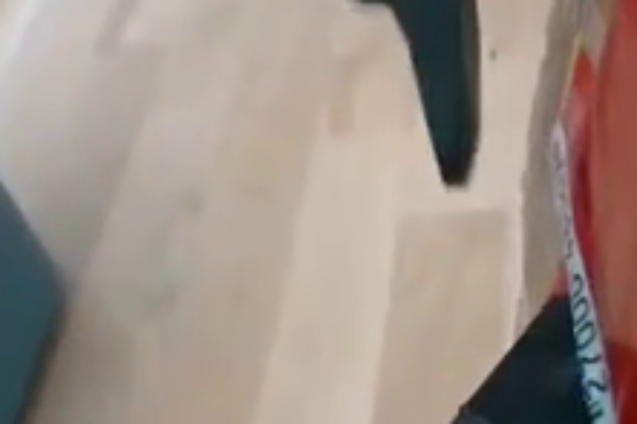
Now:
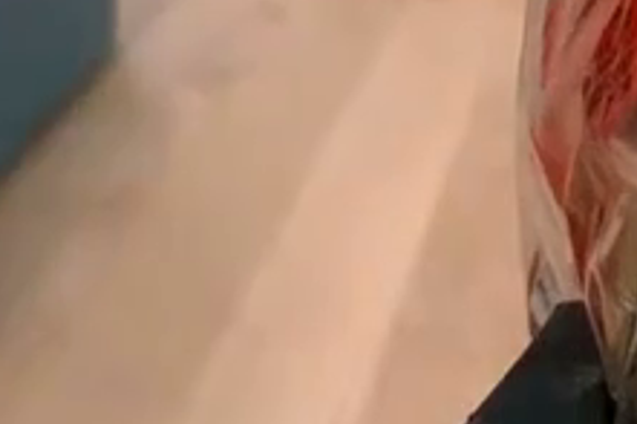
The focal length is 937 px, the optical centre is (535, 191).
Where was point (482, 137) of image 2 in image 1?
[408, 294]
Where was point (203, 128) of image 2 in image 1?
[159, 365]
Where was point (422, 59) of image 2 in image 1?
[339, 215]
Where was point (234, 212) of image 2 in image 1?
out of view
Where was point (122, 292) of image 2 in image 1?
out of view
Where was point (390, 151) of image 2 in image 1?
[326, 340]
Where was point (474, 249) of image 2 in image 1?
out of view
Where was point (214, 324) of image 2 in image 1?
out of view
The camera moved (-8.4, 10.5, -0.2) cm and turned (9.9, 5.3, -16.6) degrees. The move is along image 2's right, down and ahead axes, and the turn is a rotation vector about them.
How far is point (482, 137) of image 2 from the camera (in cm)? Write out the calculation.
Same point in image 1: (408, 294)
Lens distortion: small
With the camera's turn undone = (408, 294) rotated by (-9.9, -5.3, 16.6) degrees = (264, 408)
Parallax in y = 408 - 137 = 271 px
Pixels from centre = 408 - 191 = 217 px
Depth = (focal length * move down - pixels from centre * move ahead) / parallax = (937 * 10.5 - 217 * (-0.2)) / 271 = (9838.5 - (-43.4)) / 271 = 9881.9 / 271 = 36.5 cm
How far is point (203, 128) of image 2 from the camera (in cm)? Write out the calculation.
Same point in image 1: (159, 365)
Lens distortion: small
With the camera's turn undone = (159, 365) rotated by (-9.9, -5.3, 16.6) degrees = (-24, 409)
Parallax in y = 409 - 128 = 281 px
Pixels from centre = 409 - 191 = 218 px
Depth = (focal length * move down - pixels from centre * move ahead) / parallax = (937 * 10.5 - 218 * (-0.2)) / 281 = (9838.5 - (-43.6)) / 281 = 9882.1 / 281 = 35.2 cm
